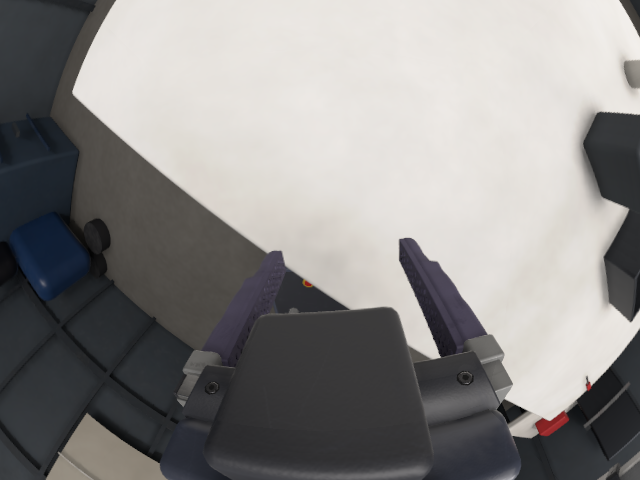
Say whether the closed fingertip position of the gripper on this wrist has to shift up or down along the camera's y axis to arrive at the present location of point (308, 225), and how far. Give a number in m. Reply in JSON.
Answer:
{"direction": "up", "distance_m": 0.029}

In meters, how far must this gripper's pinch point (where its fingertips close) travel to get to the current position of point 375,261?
0.159

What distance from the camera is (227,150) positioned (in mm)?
273

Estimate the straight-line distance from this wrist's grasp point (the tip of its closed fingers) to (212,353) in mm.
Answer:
110

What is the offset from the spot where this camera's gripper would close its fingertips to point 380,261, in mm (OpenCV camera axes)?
(65, 18, 146)

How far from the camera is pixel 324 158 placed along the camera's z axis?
10.62 inches

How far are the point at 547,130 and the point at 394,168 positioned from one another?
262mm

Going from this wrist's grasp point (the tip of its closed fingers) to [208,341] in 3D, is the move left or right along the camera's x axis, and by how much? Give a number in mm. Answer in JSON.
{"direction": "left", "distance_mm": 61}

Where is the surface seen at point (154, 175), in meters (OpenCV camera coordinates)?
(-0.965, -0.376, 1.154)

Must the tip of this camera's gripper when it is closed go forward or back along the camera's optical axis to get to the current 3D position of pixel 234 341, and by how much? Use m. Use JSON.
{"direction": "back", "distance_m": 0.081}

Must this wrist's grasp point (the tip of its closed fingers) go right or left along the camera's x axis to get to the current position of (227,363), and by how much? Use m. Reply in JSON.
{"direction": "left", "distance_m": 0.049}

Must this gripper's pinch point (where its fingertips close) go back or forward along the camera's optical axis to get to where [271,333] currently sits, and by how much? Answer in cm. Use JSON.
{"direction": "back", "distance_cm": 12.3}

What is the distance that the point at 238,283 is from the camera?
137.3cm

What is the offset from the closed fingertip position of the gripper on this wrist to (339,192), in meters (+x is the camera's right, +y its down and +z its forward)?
(0.009, -0.067, 0.116)

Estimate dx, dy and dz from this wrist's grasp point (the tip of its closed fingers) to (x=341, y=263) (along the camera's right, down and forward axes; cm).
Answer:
(1.4, 2.0, 15.1)

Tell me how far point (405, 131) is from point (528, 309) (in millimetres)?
404

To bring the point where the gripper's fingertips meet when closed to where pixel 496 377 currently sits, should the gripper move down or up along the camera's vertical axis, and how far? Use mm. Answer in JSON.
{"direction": "down", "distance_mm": 31}

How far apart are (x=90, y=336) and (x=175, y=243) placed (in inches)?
40.55

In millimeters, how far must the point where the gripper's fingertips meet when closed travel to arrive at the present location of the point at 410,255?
51

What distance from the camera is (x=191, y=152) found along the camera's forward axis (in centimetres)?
27.5
